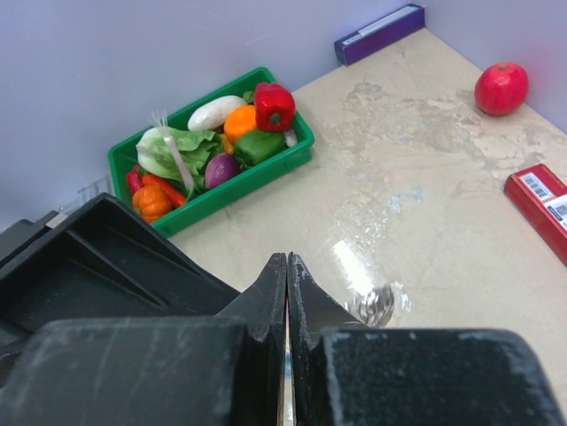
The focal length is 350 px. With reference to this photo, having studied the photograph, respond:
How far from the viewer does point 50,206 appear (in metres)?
0.764

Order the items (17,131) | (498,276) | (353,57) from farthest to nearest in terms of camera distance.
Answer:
(353,57) > (17,131) > (498,276)

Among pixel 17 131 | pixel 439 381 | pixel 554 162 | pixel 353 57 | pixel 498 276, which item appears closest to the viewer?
pixel 439 381

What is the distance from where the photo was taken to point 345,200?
587 millimetres

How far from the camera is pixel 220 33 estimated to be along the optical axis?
0.639 m

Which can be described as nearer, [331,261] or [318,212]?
[331,261]

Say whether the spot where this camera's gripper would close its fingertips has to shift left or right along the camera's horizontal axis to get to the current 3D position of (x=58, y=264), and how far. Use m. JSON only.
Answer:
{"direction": "left", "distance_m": 0.091}

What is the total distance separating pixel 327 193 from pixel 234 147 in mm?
185

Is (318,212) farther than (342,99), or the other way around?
(342,99)

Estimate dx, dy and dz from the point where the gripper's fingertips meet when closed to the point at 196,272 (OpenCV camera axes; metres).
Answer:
(-0.041, 0.007, 0.008)

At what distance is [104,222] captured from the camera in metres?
0.152

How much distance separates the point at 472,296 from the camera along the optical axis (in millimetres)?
465

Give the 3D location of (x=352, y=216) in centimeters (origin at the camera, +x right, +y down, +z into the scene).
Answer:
(10.0, -0.2, 56.9)

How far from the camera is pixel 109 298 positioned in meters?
0.138

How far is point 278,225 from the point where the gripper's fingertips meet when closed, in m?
0.447

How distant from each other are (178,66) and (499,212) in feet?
1.992

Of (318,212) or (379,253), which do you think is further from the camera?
(318,212)

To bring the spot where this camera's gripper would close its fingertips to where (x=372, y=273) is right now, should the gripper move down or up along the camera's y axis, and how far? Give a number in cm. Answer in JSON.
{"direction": "down", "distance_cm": 6.4}

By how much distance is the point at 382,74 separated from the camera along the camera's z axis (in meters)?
0.702

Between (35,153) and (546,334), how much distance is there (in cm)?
88.5

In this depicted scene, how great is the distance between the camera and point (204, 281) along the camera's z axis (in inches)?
6.20

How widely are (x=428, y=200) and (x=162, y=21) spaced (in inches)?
20.99

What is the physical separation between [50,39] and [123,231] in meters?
0.571

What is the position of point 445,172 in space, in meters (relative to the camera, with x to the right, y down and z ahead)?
(0.251, -0.074, 0.563)

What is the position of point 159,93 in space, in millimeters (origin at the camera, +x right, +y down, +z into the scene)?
(-256, -244, 679)

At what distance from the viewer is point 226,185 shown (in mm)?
583

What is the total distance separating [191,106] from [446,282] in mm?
572
